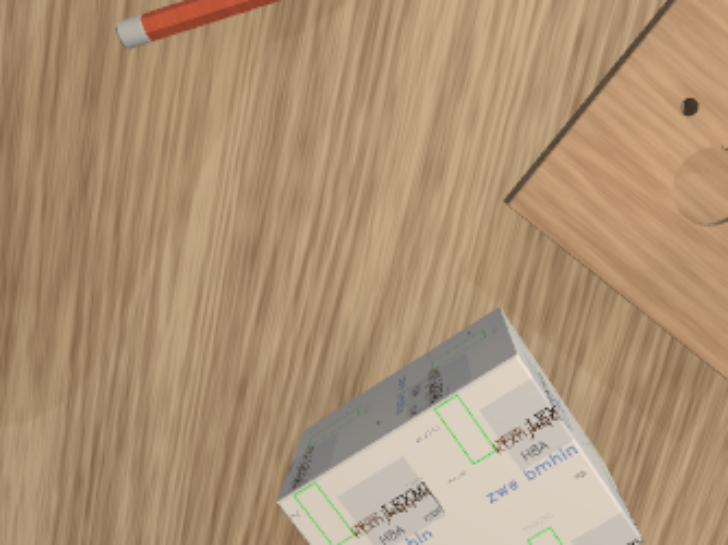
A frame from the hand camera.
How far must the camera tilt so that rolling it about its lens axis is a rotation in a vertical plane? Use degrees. 76
